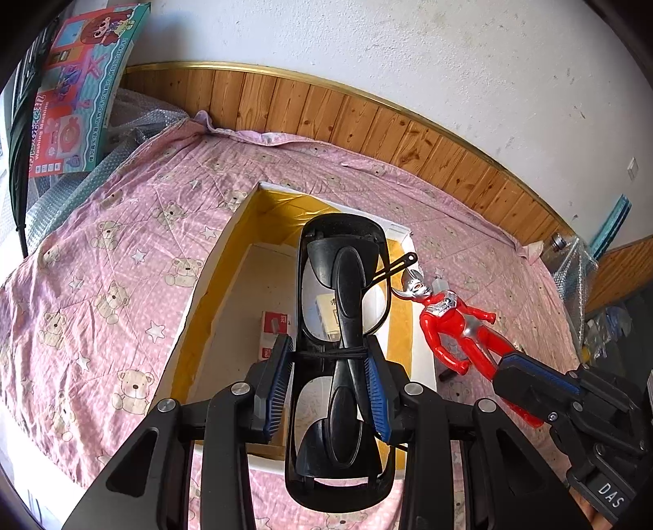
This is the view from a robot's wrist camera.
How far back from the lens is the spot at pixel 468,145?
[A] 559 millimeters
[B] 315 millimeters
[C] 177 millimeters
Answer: A
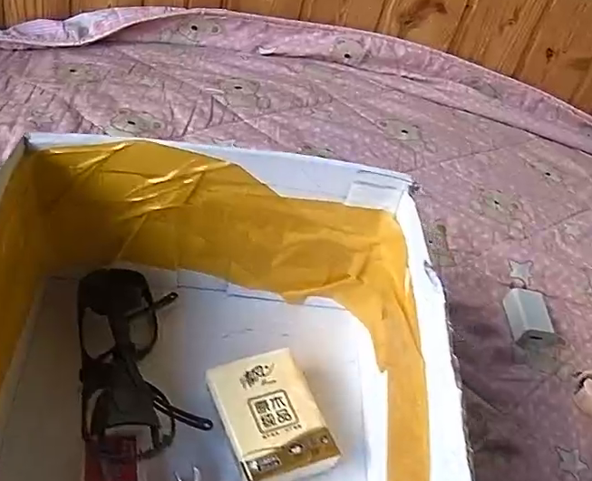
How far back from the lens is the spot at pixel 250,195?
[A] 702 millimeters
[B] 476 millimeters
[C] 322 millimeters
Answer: C
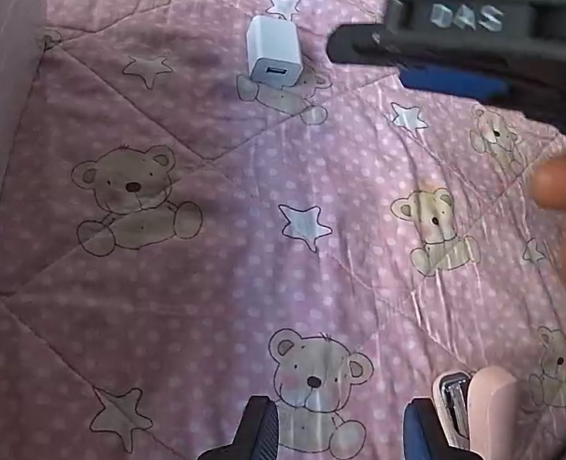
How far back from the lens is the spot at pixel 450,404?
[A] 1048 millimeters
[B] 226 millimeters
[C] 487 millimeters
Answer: B
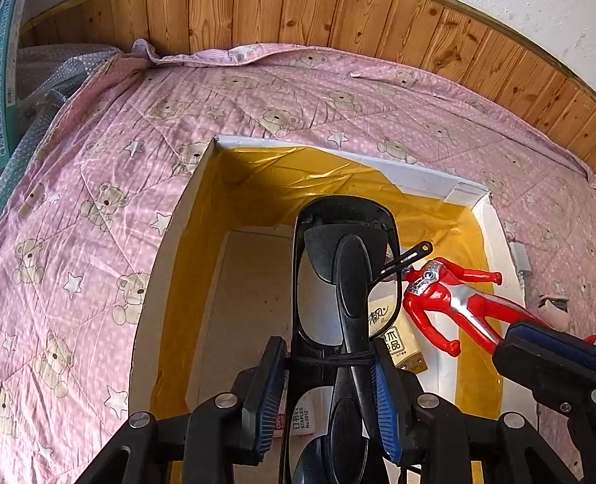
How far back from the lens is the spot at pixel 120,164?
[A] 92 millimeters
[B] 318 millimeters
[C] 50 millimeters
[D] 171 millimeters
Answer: B
